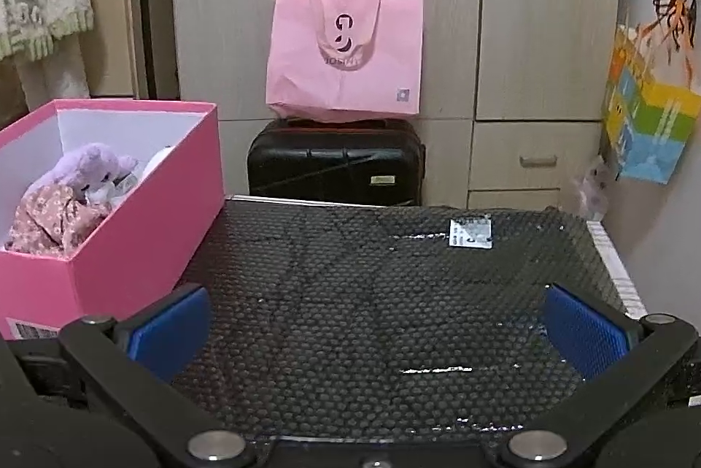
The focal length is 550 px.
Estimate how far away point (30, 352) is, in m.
0.077
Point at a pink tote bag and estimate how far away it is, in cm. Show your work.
Position in the image: (345, 53)
Opposite edges: (273, 18), (422, 26)
Span in the image = sqrt((422 - 273)^2 + (26 - 18)^2) = 149 px
Physical span: about 31.2 cm
Distance from the camera = focal length * physical span / span in the image = 550 * 31.2 / 149 = 115.2 cm
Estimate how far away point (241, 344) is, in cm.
36.9
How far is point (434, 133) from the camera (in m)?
1.304
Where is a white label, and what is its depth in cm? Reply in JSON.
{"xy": [470, 231], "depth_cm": 51.5}
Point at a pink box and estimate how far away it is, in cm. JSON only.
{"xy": [134, 258], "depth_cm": 34.9}
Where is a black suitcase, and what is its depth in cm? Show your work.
Position in the image: (365, 162)
Opposite edges: (247, 162), (424, 163)
Span in the image = sqrt((424 - 247)^2 + (163 - 162)^2) = 177 px
Physical span: about 35.6 cm
Distance from the camera = focal length * physical span / span in the image = 550 * 35.6 / 177 = 110.6 cm
